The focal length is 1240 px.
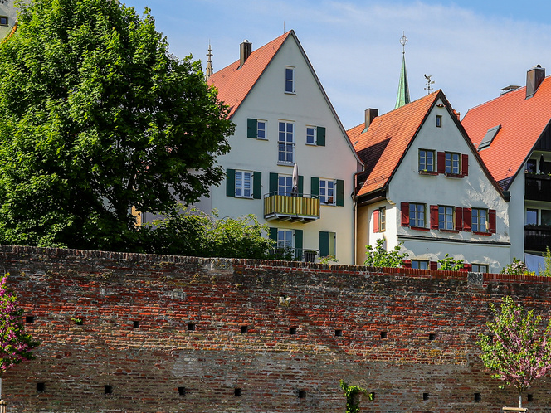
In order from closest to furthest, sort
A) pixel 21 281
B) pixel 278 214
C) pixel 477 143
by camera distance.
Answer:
pixel 21 281 → pixel 278 214 → pixel 477 143

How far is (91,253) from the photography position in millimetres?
29394

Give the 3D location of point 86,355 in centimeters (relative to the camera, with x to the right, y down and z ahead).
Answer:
(-433, 340, 2903)

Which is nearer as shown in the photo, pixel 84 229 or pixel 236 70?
pixel 84 229

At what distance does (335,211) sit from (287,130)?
150 inches

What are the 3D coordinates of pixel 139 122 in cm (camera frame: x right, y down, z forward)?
(-400, -249, 3678)

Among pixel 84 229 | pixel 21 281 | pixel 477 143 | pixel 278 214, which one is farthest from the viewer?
pixel 477 143

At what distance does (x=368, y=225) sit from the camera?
4964 centimetres

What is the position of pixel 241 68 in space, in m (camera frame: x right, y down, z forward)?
(-1.36, -5.59, 50.15)

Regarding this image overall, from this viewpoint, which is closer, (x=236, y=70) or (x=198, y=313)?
(x=198, y=313)

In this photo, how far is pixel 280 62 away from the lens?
4736 centimetres

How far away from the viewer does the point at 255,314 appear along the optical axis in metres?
30.8

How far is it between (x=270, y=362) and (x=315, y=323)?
154cm

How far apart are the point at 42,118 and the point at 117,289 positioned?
28.5ft

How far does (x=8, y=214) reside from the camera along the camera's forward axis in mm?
35460

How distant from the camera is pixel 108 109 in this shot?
36460 millimetres

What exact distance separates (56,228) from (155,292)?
6.58m

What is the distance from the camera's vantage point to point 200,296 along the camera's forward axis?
30.3 metres

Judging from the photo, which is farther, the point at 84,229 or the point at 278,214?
the point at 278,214

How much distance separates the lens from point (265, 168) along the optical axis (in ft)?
154

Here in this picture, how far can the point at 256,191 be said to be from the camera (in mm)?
46830

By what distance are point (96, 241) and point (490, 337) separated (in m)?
11.3

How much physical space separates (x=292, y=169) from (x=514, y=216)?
9.90m
